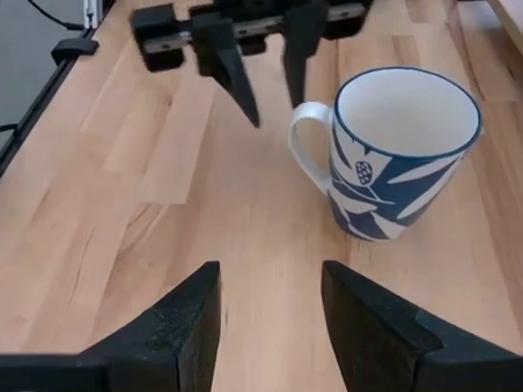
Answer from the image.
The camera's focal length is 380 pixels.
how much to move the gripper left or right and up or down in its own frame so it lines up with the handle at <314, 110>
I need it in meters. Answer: Right by 0.040 m and up by 0.030 m.
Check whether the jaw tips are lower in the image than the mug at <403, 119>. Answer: Yep.
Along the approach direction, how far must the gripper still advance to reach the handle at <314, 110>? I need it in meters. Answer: 0.168 m.
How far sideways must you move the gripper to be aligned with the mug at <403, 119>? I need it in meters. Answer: Right by 0.101 m.
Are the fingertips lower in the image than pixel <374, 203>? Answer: Yep.
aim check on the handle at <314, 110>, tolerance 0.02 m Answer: Nope.
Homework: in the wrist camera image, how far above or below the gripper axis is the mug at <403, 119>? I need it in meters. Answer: Up by 0.024 m.
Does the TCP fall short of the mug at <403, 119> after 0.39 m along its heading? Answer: Nope.
